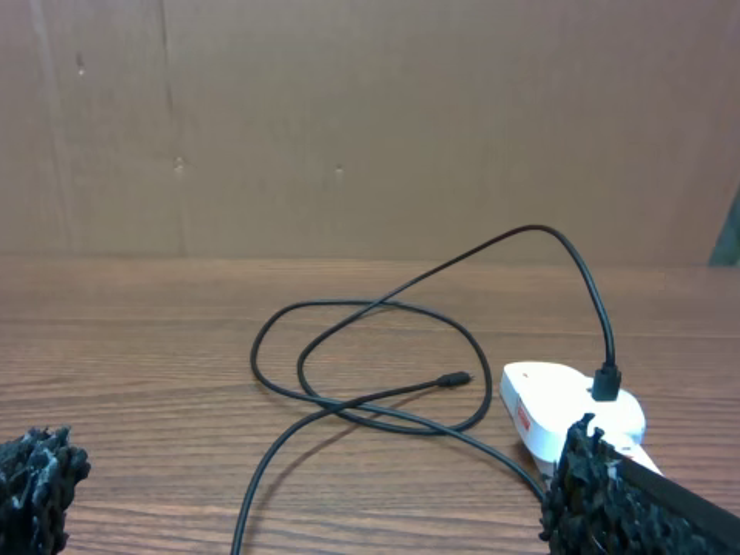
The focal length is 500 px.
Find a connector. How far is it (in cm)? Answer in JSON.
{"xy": [606, 384], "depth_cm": 29.7}
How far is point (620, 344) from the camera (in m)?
0.47
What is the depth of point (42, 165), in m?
0.60
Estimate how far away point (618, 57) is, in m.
0.53
